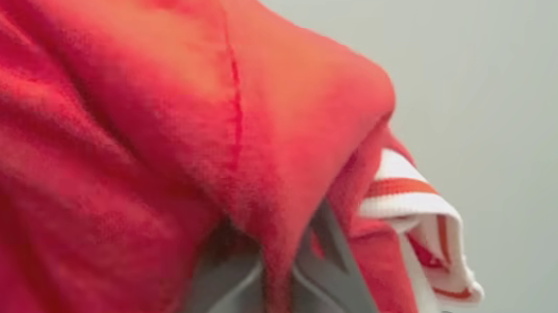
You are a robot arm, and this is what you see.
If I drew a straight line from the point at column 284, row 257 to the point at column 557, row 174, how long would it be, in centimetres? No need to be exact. 60 centimetres.
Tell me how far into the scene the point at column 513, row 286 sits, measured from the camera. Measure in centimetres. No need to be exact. 67 centimetres.
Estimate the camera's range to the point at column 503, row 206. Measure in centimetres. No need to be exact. 63 centimetres.
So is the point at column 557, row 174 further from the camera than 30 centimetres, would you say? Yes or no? Yes.
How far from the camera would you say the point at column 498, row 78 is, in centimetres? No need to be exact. 58 centimetres.
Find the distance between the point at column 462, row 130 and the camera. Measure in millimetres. 618 millimetres.
